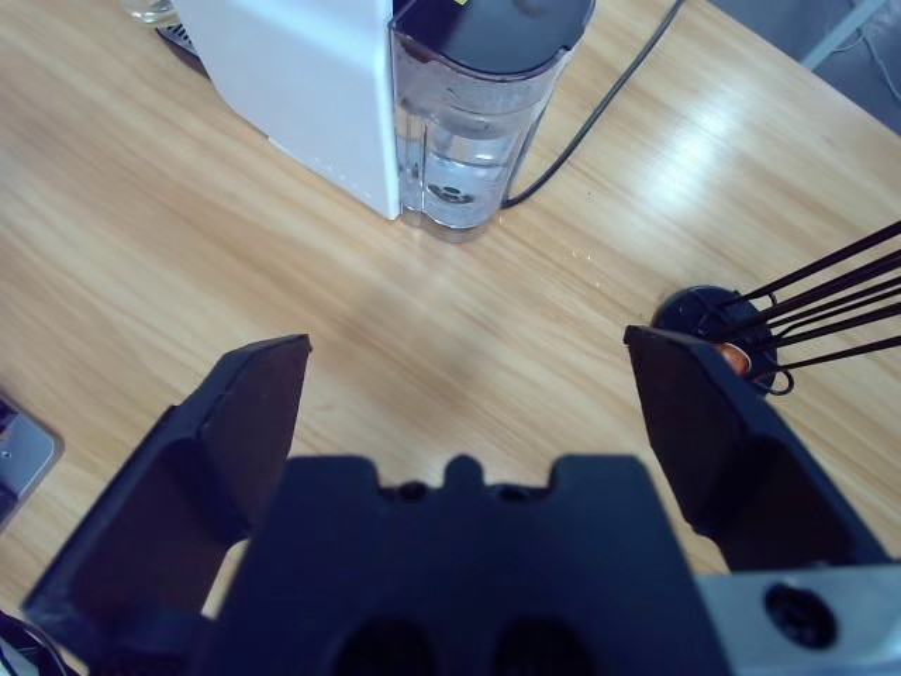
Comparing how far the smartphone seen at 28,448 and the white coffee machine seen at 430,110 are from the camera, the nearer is the white coffee machine.
